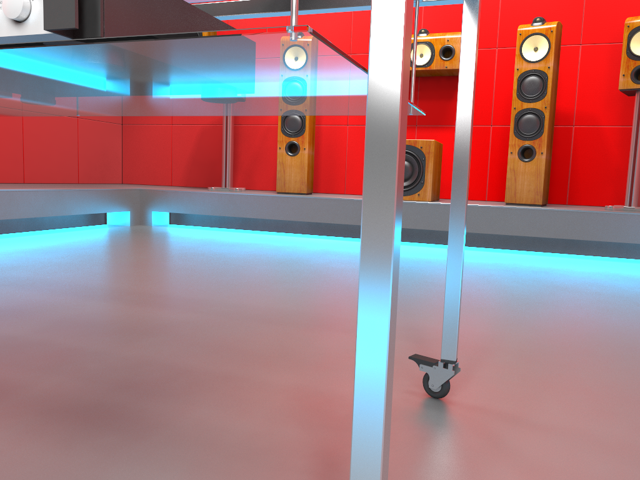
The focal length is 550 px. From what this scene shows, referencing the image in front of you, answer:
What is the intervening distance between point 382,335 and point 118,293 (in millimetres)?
1420

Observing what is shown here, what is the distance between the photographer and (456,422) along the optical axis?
2.81 feet

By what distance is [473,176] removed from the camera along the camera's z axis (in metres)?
3.75

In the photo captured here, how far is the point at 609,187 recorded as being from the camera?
3474 millimetres

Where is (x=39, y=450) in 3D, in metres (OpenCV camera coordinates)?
(-0.37, 0.27, 0.72)

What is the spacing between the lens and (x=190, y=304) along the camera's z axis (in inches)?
61.2

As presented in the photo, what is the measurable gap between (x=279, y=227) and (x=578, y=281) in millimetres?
1954

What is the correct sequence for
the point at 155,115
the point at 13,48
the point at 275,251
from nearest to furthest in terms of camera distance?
the point at 13,48 → the point at 155,115 → the point at 275,251

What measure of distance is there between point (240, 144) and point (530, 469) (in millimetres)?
3858

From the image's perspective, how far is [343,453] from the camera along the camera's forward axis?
0.75 metres

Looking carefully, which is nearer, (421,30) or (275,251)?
(275,251)

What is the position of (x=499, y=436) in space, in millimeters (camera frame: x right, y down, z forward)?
(264, 288, 813)

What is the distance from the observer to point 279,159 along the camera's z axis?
3615 mm

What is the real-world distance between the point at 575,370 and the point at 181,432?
78 centimetres

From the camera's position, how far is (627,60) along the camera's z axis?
2.92 m

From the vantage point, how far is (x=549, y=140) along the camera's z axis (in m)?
3.14

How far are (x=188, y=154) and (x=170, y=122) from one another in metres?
0.31

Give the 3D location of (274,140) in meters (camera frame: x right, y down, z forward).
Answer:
(-0.35, -0.76, 4.23)

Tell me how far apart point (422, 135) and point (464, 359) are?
9.45ft

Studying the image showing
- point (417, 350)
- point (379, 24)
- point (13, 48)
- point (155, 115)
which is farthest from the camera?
point (417, 350)

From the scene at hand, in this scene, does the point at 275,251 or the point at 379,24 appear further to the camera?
the point at 275,251

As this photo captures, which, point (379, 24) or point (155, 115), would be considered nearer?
point (379, 24)

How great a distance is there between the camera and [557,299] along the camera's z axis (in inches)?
71.7
